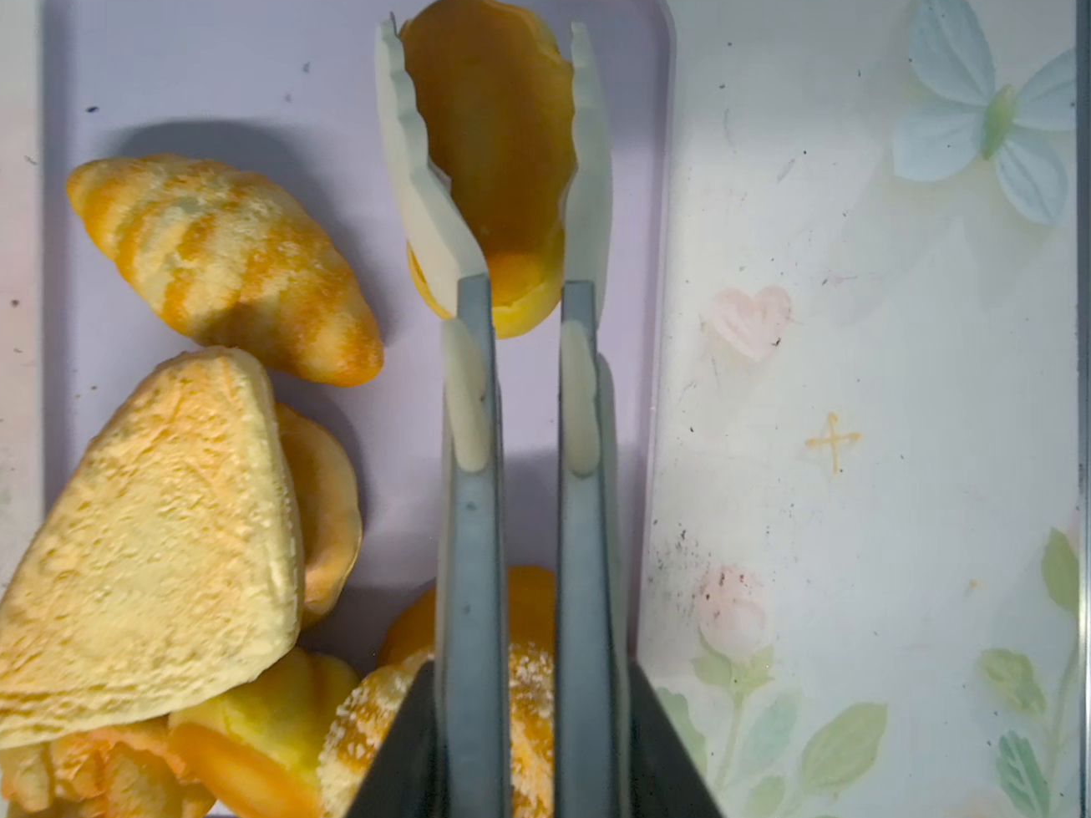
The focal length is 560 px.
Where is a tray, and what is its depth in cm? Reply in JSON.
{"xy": [204, 34], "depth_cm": 24.9}
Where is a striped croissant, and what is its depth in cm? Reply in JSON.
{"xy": [215, 246], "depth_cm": 20.9}
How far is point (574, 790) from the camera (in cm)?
6.6
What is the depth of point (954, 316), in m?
0.265
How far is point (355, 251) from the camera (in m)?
0.256
